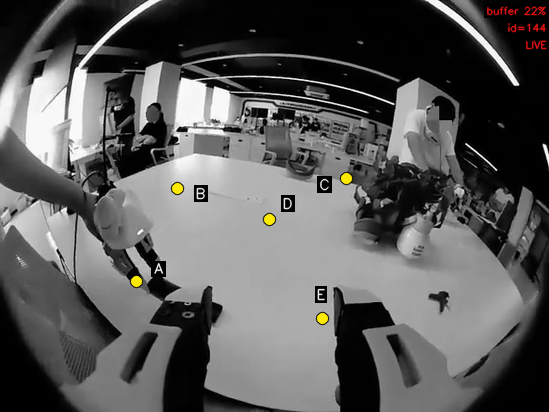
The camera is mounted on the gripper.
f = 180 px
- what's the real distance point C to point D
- 214.1 cm
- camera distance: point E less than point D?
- yep
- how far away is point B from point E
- 69.7 cm
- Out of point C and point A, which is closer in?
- point A
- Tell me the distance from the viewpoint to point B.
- 68.2 cm
